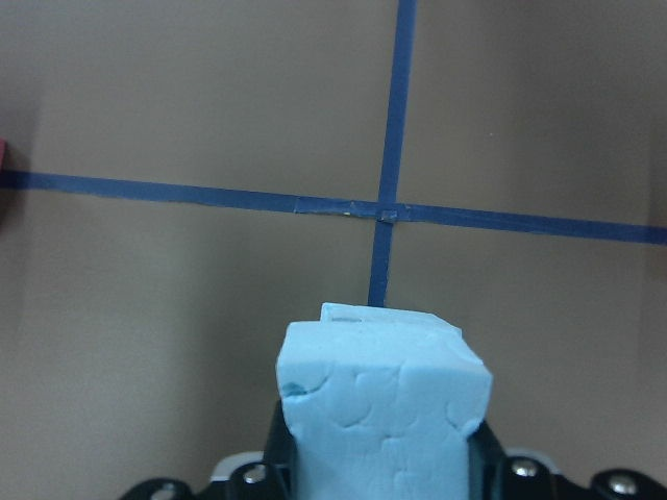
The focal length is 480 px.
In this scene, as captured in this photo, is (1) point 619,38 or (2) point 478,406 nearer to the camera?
(2) point 478,406

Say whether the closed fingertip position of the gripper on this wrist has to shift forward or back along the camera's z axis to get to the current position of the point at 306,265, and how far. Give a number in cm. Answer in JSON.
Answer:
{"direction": "forward", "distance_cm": 10.5}

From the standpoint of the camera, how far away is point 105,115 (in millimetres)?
260

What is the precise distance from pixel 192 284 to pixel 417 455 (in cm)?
17.8

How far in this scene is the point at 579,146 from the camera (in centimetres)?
27.2

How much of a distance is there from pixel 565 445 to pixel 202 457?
20.2 cm

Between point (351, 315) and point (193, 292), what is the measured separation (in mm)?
87

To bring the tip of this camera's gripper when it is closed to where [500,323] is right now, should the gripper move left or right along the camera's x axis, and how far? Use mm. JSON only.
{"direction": "right", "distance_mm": 80}

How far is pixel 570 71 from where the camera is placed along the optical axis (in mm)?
271

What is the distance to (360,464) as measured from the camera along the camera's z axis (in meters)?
0.14

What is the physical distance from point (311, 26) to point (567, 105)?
150mm

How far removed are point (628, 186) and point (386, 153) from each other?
0.458 feet

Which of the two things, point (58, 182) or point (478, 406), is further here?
point (58, 182)

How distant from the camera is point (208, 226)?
0.863 feet

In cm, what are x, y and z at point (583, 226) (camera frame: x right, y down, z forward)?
(13.9, -1.4, 27.2)

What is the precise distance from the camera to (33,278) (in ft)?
0.85

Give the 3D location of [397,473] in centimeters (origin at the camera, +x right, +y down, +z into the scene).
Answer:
(1.7, 6.2, 13.5)

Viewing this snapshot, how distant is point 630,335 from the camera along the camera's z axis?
27.4 centimetres

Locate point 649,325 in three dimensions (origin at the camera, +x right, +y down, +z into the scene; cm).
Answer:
(17.9, 4.2, 27.4)

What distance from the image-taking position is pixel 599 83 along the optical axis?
0.893 ft

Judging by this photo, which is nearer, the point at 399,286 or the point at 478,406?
the point at 478,406

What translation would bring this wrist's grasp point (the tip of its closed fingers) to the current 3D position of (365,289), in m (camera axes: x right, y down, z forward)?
(0.004, -0.037, 0.107)

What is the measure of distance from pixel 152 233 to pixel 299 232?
0.260 ft

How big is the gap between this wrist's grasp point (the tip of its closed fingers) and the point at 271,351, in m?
0.12

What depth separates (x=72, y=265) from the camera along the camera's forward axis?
0.26 meters
